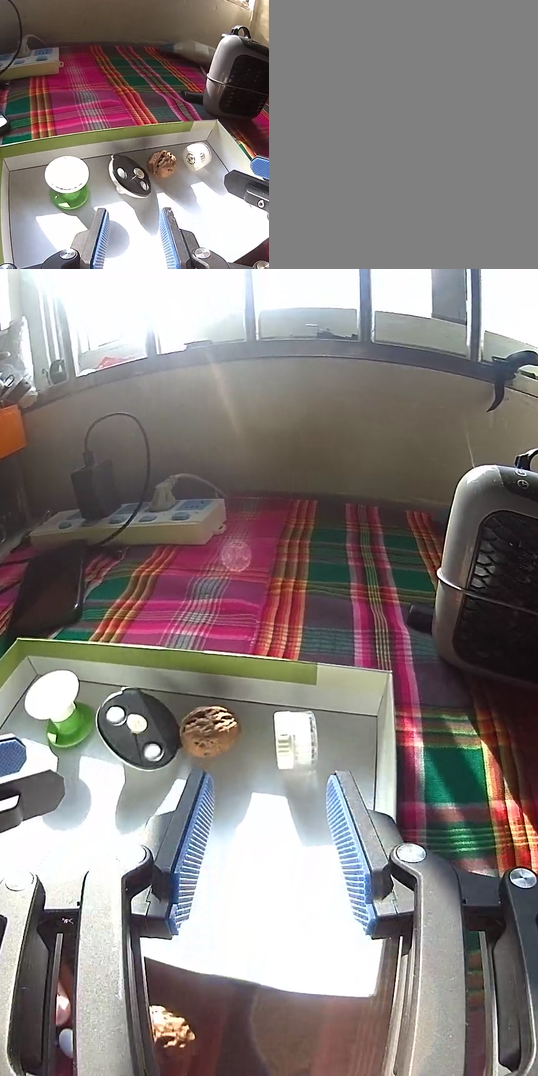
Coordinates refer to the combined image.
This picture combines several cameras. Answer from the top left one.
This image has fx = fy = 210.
More than 6.4 cm wide: is that true of the walnut at 162,161? Return a boolean. Answer: False
Tell me if the small white cylinder at 197,152 is wider than 6.7 cm. Return a boolean. Answer: False
How distant is the small white cylinder at 197,152 from the grey heater at 240,81, in centimeters? A rough figure will do. Just the number. Answer: 15
